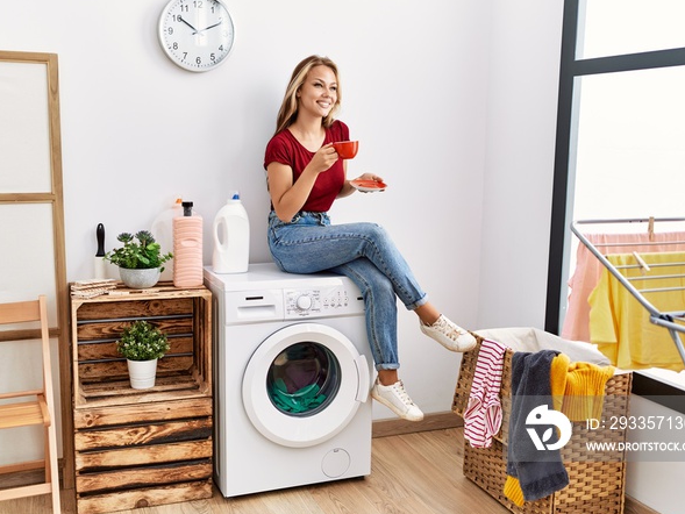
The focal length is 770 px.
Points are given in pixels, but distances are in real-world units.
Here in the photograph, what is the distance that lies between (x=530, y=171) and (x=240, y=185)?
1.26 meters

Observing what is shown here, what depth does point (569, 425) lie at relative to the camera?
2.62m

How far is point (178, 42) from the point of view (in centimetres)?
301

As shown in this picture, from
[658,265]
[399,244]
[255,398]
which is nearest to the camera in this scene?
[658,265]

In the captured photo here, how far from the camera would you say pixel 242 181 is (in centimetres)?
321

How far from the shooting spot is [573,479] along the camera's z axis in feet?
8.67

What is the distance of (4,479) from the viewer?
2936 mm

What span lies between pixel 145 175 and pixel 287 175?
1.90 ft

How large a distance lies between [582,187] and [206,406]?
5.71 feet

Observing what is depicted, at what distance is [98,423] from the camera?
2.71 m

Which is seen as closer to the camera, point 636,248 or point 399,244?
point 636,248

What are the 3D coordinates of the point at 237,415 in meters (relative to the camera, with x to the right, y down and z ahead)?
(-0.39, 0.59, 2.83)

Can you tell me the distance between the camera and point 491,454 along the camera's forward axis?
2951 mm

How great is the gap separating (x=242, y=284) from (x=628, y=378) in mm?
1384

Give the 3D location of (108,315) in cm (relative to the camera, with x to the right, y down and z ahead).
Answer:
(-92, 23, 301)

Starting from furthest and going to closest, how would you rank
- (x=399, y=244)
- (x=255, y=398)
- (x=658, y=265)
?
(x=399, y=244)
(x=255, y=398)
(x=658, y=265)

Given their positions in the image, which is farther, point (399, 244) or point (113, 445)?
point (399, 244)

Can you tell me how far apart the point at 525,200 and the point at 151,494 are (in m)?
1.98

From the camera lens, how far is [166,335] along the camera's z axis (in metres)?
3.10

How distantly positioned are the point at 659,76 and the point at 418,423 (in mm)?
1849

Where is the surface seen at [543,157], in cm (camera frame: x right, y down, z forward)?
(86, -42, 331)

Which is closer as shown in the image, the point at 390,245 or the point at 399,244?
the point at 390,245

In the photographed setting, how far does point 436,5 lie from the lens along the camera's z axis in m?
3.48
